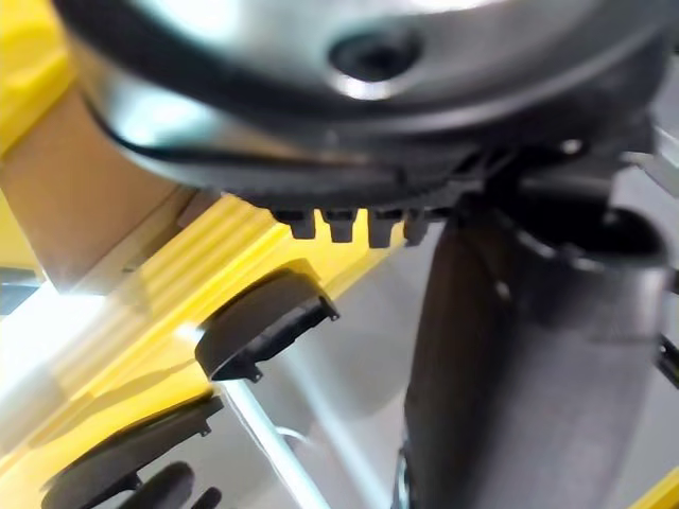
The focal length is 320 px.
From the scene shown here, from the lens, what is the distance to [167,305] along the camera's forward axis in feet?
0.792

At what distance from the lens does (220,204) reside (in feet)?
0.760

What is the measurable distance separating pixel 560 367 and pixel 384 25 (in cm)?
5.0

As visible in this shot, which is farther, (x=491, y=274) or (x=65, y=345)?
(x=65, y=345)

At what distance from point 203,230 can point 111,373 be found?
0.472 feet

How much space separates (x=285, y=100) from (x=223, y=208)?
0.684ft

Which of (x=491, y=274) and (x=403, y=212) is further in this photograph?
(x=403, y=212)

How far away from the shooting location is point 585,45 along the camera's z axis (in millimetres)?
37

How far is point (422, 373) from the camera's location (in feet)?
0.224

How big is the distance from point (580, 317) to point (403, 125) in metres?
0.035

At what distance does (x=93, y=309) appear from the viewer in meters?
0.247

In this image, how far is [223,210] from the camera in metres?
0.232

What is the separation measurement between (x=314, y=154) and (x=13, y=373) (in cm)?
36.5

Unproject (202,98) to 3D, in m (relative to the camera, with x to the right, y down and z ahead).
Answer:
(-0.021, -0.024, 0.043)

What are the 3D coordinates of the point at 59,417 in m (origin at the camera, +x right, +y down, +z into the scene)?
(-0.248, 0.122, 0.262)

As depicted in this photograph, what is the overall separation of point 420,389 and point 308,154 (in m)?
0.053

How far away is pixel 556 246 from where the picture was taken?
1.62 inches

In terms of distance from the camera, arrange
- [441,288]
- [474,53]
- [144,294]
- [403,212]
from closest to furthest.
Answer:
1. [474,53]
2. [441,288]
3. [403,212]
4. [144,294]

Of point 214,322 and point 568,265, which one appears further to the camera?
point 214,322

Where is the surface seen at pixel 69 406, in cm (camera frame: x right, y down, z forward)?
(-23.4, 11.1, 25.7)

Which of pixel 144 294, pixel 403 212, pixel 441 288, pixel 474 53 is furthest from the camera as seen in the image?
pixel 144 294

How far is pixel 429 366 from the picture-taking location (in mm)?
65

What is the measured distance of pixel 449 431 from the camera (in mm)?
59
